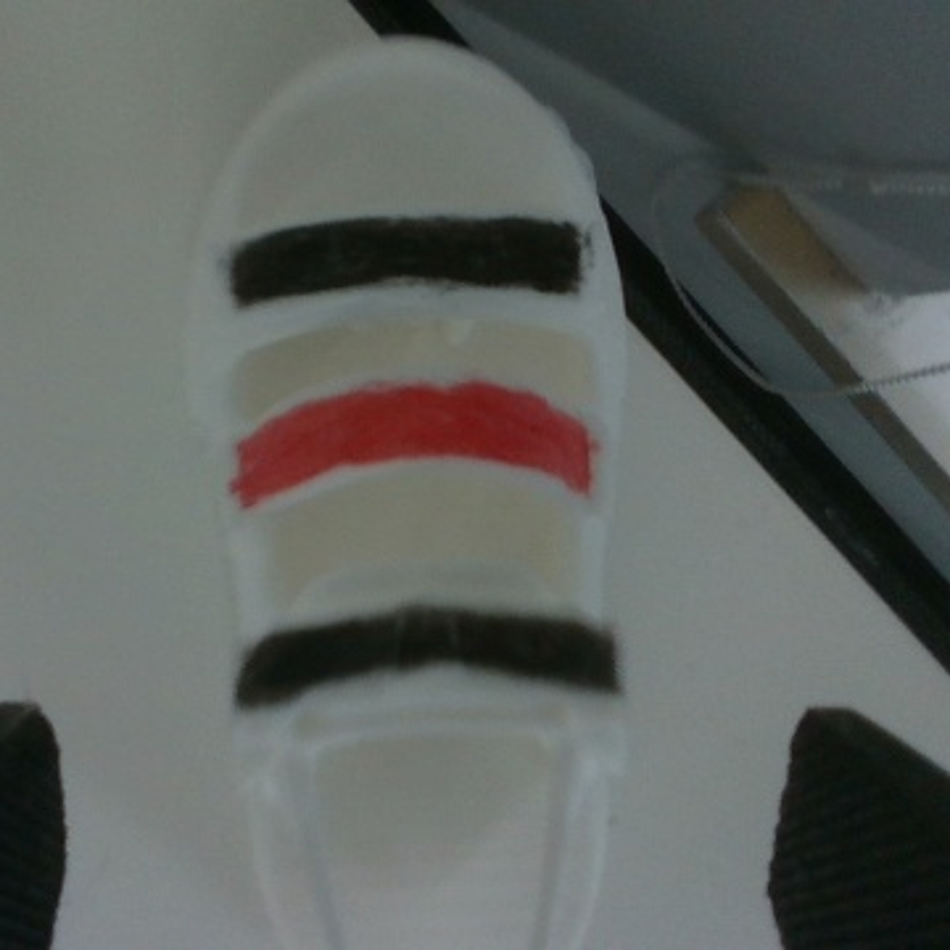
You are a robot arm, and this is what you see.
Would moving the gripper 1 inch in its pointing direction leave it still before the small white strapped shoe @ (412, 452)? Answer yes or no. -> yes
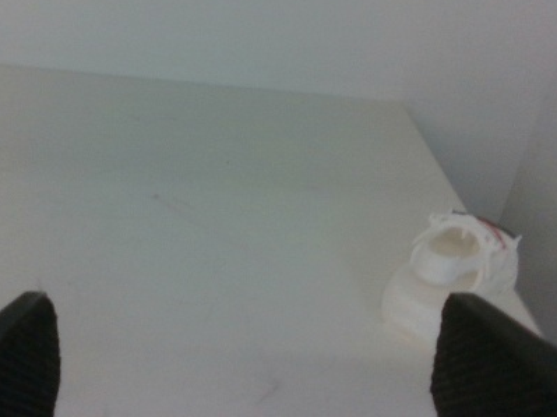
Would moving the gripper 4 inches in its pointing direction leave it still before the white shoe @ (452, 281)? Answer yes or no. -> yes
